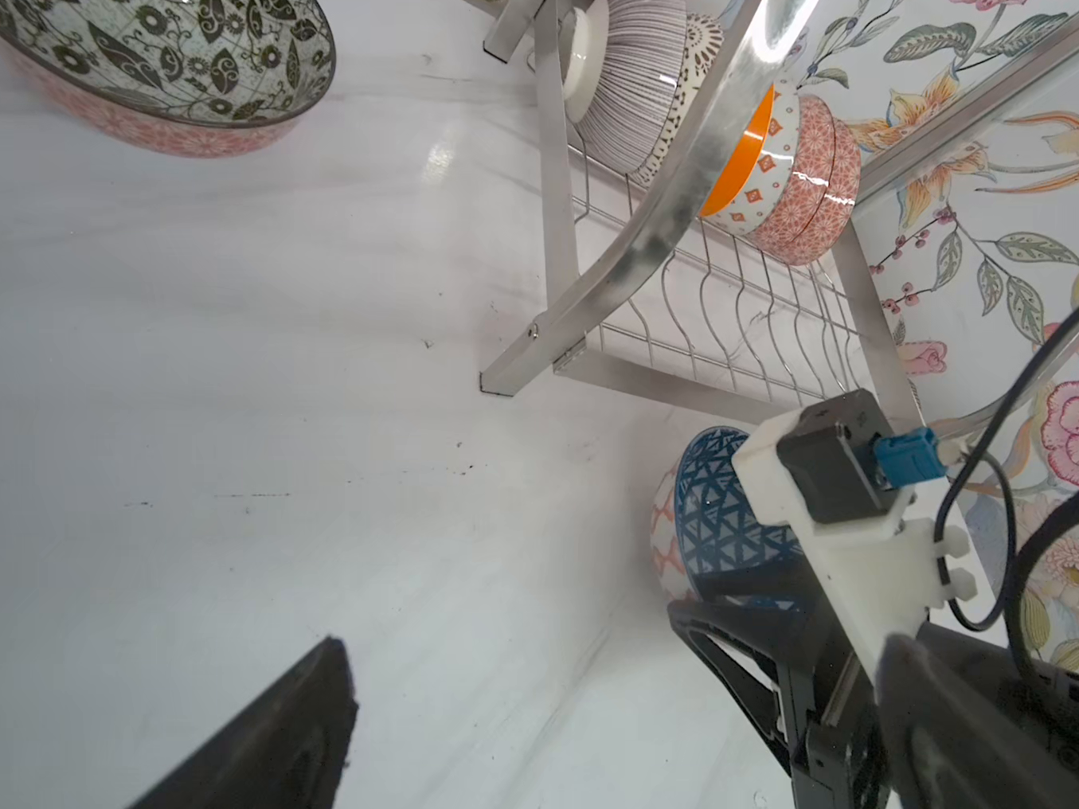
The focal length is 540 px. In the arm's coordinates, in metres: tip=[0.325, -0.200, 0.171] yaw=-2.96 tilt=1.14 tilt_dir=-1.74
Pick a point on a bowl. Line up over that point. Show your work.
Bowl: at (622, 120)
Spot straight below the gripper: (351, 699)
Gap right in the picture ≈ 0.064 m
Gap up in the picture ≈ 0.284 m
Picture right, in the arm's axes = (cos(yaw), sin(yaw)) = (cos(-2.96), sin(-2.96)) = (-0.984, -0.181)
Picture up, in the arm's axes = (-sin(yaw), cos(yaw)) = (0.181, -0.984)
Move = gap right · picture right + gap up · picture up = 0.064 · (-0.984, -0.181) + 0.284 · (0.181, -0.984) = (-0.012, -0.291) m
New position = tip + move = (0.325, -0.200) + (-0.012, -0.291) = (0.313, -0.491) m
Distance to move = √((-0.012)² + (-0.291)²) = 0.291 m
Lined up to begin with (within 0.02 m)? 0.291 ≥ 0.02, so no
